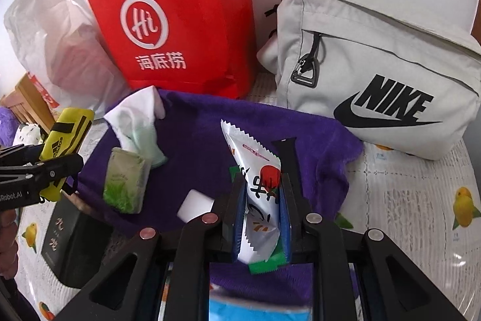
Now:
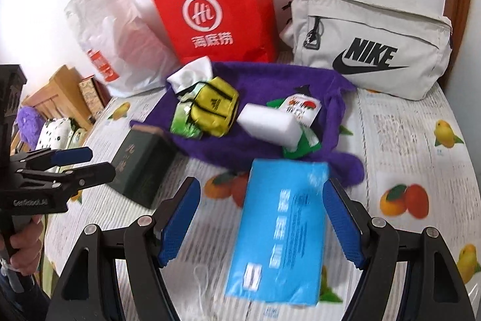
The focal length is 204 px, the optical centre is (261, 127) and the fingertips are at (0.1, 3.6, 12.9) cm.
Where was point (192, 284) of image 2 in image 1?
out of view
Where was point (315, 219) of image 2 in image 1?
out of view
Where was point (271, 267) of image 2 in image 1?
out of view
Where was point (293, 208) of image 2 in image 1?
out of view
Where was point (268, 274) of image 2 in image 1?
out of view
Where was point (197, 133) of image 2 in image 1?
[133, 206]
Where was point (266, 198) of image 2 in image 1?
out of view
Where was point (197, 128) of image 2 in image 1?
[133, 199]
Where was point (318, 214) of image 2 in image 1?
out of view
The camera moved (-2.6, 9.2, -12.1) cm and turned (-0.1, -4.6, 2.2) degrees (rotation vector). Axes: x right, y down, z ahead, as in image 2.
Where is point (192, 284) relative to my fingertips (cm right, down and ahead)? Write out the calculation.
Match in image 1: out of view, so can't triangulate
Depth by eye ≈ 19.1 cm
Right of the camera ≈ -8.9 cm
Down from the camera ≈ 20.0 cm
From the fingertips = (right, down, depth) − fingertips = (-8.9, 20.0, 19.1) − (0.1, 3.6, 12.9) = (-9.0, 16.4, 6.2) cm
Is that point where the fingertips would close? no
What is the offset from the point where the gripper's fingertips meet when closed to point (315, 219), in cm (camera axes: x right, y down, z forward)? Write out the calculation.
Match in image 1: out of view, so can't triangulate
Depth by eye ≈ 17.7 cm
Right of the camera ≈ 5.1 cm
Down from the camera ≈ 8.8 cm
From the fingertips = (right, down, depth) − fingertips = (5.1, 8.8, 17.7) − (0.1, 3.6, 12.9) = (5.0, 5.2, 4.8) cm
Is that point where the fingertips would close? no
